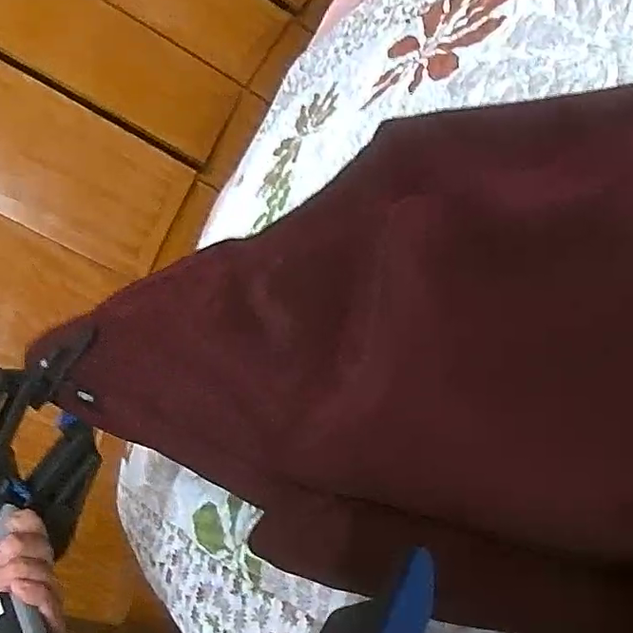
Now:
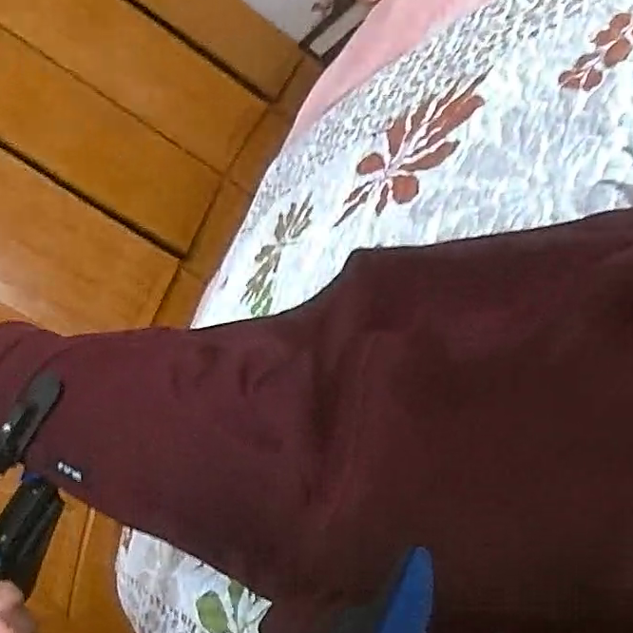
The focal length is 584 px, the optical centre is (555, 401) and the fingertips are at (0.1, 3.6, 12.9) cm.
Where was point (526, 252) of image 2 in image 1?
[589, 107]
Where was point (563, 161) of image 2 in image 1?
[629, 27]
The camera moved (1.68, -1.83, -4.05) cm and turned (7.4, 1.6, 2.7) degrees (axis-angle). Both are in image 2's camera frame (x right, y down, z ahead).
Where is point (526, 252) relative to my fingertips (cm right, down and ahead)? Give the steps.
Match in image 1: (589, 107)
Lens distortion: too large to triangulate
Depth ≈ 25.3 cm
Right of the camera ≈ -1.3 cm
Down from the camera ≈ -6.6 cm
From the fingertips = (right, down, depth) - fingertips = (-1.3, -6.6, 25.3) - (0.1, 3.6, 12.9) = (-1.4, -10.2, 12.4) cm
Between the fingers? no
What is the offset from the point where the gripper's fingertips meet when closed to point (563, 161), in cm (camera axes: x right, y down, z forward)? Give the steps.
Match in image 1: (629, 27)
Lens distortion: too large to triangulate
Depth ≈ 30.3 cm
Right of the camera ≈ 0.4 cm
Down from the camera ≈ -13.3 cm
From the fingertips = (right, down, depth) - fingertips = (0.4, -13.3, 30.3) - (0.1, 3.6, 12.9) = (0.3, -16.9, 17.4) cm
Between the fingers? no
